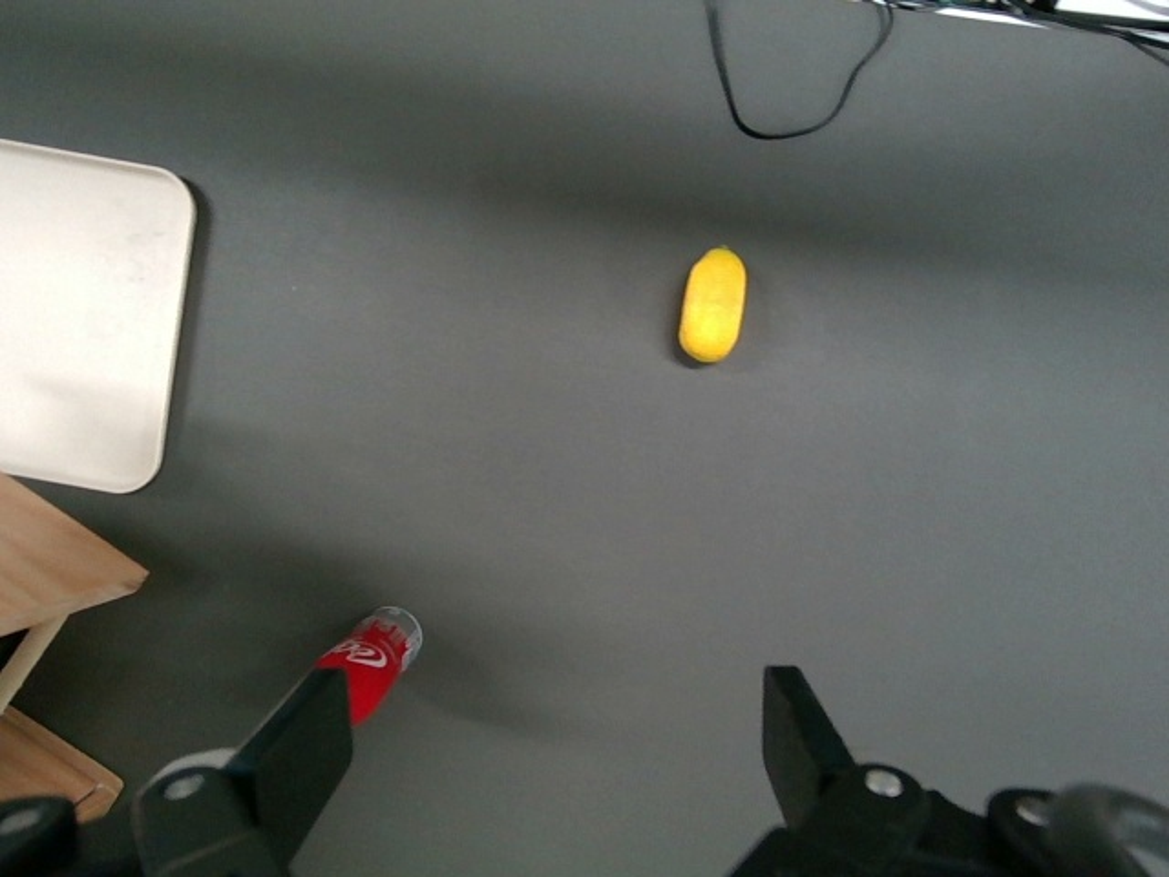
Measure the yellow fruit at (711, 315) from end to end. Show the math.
Physical span ≈ 9.1 cm
Opposite edges: (705, 362), (721, 247)
Span in pixels = sqrt((721 - 705)^2 + (362 - 247)^2) = 116 px
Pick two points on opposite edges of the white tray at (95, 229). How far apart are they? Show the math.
Physical span ≈ 26.9 cm
Opposite edges: (57, 481), (100, 160)
Span in pixels = sqrt((100 - 57)^2 + (481 - 160)^2) = 324 px
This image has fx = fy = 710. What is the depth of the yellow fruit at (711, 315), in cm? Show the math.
Distance = focal length * physical span / span in pixels = 710 * 9.1 / 116 = 55.7 cm
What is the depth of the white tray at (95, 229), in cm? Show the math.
Distance = focal length * physical span / span in pixels = 710 * 26.9 / 324 = 58.9 cm
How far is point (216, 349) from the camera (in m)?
0.583
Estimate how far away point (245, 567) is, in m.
0.595
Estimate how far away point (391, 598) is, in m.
0.595
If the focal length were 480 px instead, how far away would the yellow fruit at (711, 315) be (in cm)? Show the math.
Distance = focal length * physical span / span in pixels = 480 * 9.1 / 116 = 37.7 cm
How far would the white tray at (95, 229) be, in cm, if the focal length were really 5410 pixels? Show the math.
Distance = focal length * physical span / span in pixels = 5410 * 26.9 / 324 = 449.2 cm
